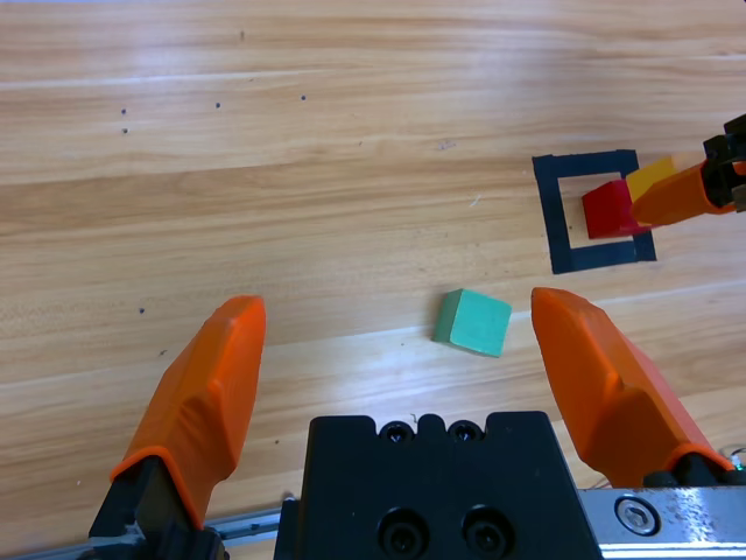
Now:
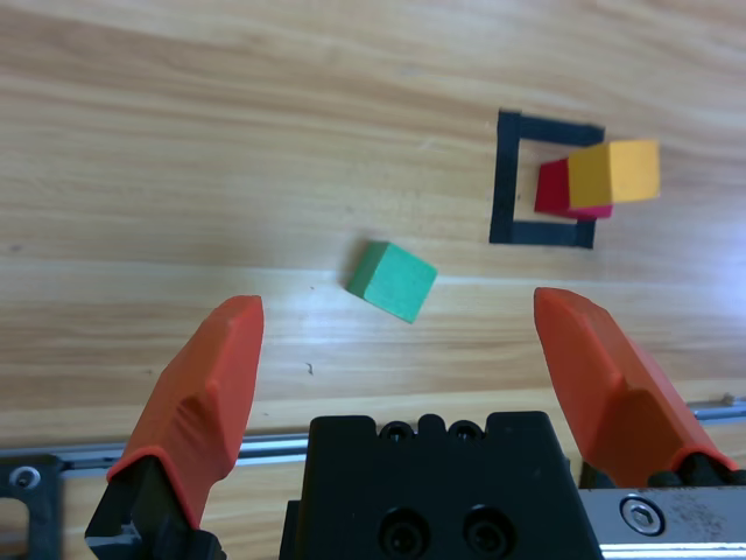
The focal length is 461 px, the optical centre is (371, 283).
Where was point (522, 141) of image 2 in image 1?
[561, 180]
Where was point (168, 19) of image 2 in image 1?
[251, 153]
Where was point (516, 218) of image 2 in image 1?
[573, 247]
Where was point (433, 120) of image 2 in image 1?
[476, 180]
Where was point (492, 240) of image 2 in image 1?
[555, 271]
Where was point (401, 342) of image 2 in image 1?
[493, 380]
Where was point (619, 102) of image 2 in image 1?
[642, 124]
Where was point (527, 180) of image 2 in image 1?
[574, 211]
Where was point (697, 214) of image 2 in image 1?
out of view
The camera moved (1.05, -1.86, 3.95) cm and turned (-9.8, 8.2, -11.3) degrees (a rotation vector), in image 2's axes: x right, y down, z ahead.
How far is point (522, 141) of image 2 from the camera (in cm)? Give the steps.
In image 1: (561, 180)
Lens distortion: small
With the camera's turn undone = (561, 180) rotated by (9.8, -8.2, 11.3) degrees = (519, 135)
Parallax in y = 135 − 141 = -6 px, too small to triangulate
Depth by eye ≈ 35.9 cm
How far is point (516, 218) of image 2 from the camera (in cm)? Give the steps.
In image 1: (573, 247)
Lens distortion: small
With the camera's turn undone = (573, 247) rotated by (9.8, -8.2, 11.3) degrees = (513, 203)
Parallax in y = 203 − 218 = -15 px
Pixels from centre = 203 − 283 = -80 px
Depth = (focal length × move down − pixels from centre × move ahead) ÷ parallax = (461 × (-1.86) − (-80) × 3.95) ÷ (-15) = (-857.46 − (-316)) ÷ (-15) = -541.46 ÷ (-15) = 36.1 cm
